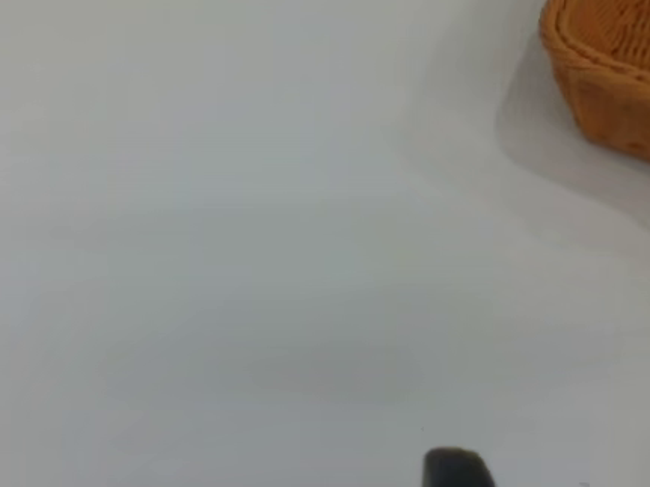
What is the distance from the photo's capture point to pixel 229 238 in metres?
0.56

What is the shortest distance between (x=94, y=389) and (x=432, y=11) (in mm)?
342

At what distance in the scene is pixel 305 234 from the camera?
0.56 metres

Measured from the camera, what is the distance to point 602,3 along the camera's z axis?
21.75 inches

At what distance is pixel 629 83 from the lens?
47.4 cm

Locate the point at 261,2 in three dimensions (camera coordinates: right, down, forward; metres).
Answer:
(-0.044, -0.167, 0.655)

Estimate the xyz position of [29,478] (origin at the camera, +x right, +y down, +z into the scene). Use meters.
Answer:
(-0.157, 0.126, 0.486)

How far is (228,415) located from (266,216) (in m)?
0.13

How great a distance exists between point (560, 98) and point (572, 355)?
18.1cm

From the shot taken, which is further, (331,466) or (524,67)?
(524,67)

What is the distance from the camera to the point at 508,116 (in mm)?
601

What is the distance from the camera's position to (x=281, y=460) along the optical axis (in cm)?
48.8

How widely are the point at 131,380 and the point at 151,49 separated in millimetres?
242

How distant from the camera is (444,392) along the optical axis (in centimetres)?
50.6

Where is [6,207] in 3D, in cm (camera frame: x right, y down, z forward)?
(-19.7, -2.2, 57.3)

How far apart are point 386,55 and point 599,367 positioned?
0.828 ft

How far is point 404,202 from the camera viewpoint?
0.57 metres

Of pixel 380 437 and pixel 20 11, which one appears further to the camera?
pixel 20 11

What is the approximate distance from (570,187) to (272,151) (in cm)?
18.6

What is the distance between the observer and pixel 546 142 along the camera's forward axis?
590 millimetres
